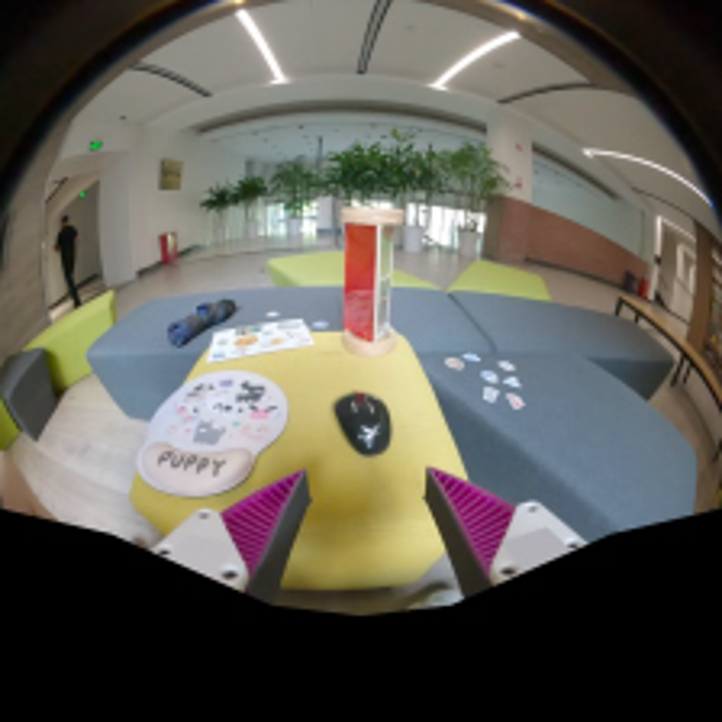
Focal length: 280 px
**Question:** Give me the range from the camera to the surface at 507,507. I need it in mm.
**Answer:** 94 mm.

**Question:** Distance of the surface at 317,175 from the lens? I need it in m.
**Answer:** 4.866 m.

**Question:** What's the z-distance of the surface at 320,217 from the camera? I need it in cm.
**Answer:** 491.9 cm.

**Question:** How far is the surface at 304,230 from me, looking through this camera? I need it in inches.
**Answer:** 214.6 in.

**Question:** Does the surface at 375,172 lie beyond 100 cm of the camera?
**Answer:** Yes.

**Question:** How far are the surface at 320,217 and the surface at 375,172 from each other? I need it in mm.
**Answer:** 1808 mm.

